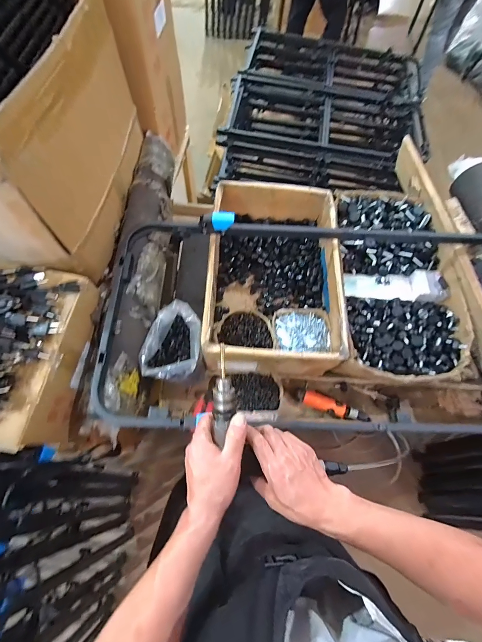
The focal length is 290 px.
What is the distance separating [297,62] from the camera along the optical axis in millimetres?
2194

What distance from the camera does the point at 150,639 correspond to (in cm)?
31.1

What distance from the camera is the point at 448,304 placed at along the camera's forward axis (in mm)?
799

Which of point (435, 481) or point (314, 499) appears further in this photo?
point (435, 481)

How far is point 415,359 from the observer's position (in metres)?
0.738

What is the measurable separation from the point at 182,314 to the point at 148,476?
992 mm

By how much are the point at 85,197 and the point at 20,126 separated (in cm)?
17.8

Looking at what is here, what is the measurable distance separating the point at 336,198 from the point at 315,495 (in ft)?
2.725

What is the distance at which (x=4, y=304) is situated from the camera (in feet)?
1.784

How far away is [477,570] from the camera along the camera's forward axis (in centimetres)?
32.8

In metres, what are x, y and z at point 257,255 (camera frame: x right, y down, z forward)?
(0.051, -0.207, 0.908)

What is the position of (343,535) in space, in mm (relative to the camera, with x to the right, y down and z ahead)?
(133, 280, 378)

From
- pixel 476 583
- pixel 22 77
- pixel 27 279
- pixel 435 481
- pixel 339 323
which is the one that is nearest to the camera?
pixel 476 583

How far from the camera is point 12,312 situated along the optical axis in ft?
1.811

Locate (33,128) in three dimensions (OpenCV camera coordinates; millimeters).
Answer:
(-336, -311, 468)

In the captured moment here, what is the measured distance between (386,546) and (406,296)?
0.682m

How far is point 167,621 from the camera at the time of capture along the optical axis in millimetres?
324

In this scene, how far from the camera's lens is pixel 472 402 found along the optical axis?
84.3 centimetres

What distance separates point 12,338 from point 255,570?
553 mm

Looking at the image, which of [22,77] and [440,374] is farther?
[440,374]

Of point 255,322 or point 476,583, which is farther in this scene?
point 255,322

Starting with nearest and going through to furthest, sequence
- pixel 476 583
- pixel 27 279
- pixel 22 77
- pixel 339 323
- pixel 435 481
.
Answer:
pixel 476 583 < pixel 22 77 < pixel 27 279 < pixel 339 323 < pixel 435 481

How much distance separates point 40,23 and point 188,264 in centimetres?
62.9
